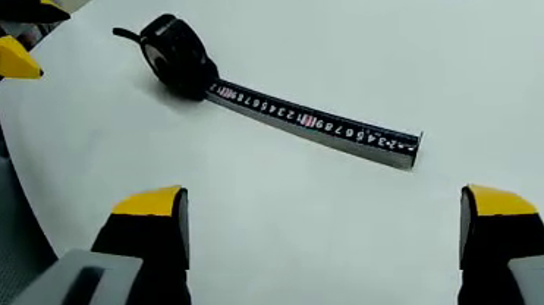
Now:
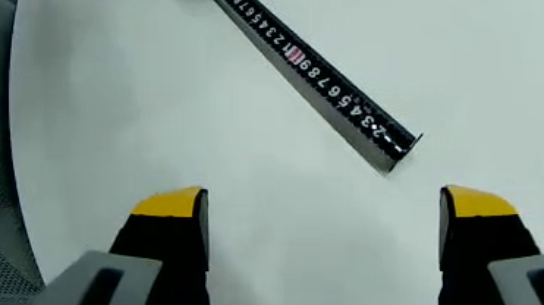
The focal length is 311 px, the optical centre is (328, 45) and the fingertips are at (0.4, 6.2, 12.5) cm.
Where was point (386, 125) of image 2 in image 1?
[395, 138]
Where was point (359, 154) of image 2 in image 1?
[385, 165]
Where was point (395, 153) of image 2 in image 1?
[411, 152]
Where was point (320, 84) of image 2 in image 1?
[337, 132]
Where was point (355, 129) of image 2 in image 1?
[378, 150]
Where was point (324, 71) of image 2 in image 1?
[335, 122]
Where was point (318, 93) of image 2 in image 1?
[340, 138]
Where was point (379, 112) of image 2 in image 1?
[386, 132]
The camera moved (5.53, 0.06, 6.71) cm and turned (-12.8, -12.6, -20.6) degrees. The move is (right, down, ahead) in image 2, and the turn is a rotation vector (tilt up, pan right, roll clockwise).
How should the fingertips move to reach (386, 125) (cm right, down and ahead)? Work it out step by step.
Same point in image 1: (395, 138)
Lens distortion: small
With the camera's turn undone = (395, 138) rotated by (12.8, 12.6, 20.6) degrees = (438, 100)
Shift in x = 438 - 386 = 52 px
Pixels from centre = 438 - 328 = 110 px
Depth = (focal length × move right - pixels from centre × move ahead) / shift = (311 × 5.53 - 110 × 6.71) / 52 = (1719.83 - 738.1) / 52 = 981.73 / 52 = 18.9 cm
Right of the camera ≈ 3.7 cm
Down from the camera ≈ 5.1 cm
Offset = (right, down, depth) - fingertips = (3.7, 5.1, 18.9) - (0.4, 6.2, 12.5) = (3.3, -1.1, 6.4) cm
Would closing now pinch that exact spot? no
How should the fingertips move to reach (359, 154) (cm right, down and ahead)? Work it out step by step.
Same point in image 1: (385, 165)
Lens distortion: small
With the camera's turn undone = (385, 165) rotated by (12.8, 12.6, 20.6) degrees = (418, 119)
Shift in x = 418 - 359 = 59 px
Pixels from centre = 418 - 328 = 90 px
Depth = (focal length × move right - pixels from centre × move ahead) / shift = (311 × 5.53 - 90 × 6.71) / 59 = (1719.83 - 603.9) / 59 = 1115.93 / 59 = 18.9 cm
Right of the camera ≈ 2.0 cm
Down from the camera ≈ 7.0 cm
Offset = (right, down, depth) - fingertips = (2.0, 7.0, 18.9) - (0.4, 6.2, 12.5) = (1.6, 0.8, 6.4) cm
Would closing now pinch that exact spot? no
